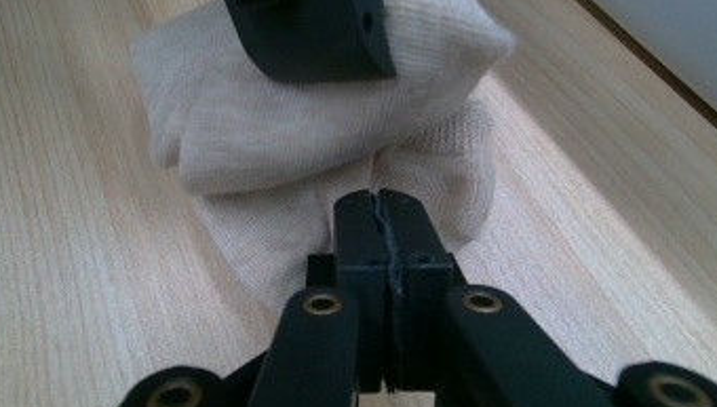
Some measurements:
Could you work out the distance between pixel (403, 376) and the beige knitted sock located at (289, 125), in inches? 1.9 inches
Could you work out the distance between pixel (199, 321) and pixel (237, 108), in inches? 2.0 inches
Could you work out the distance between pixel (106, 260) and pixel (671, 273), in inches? 5.6 inches
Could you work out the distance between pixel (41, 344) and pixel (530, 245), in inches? 4.8 inches
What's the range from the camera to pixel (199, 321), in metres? 0.107 metres
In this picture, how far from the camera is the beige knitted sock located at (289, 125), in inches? 3.4 inches
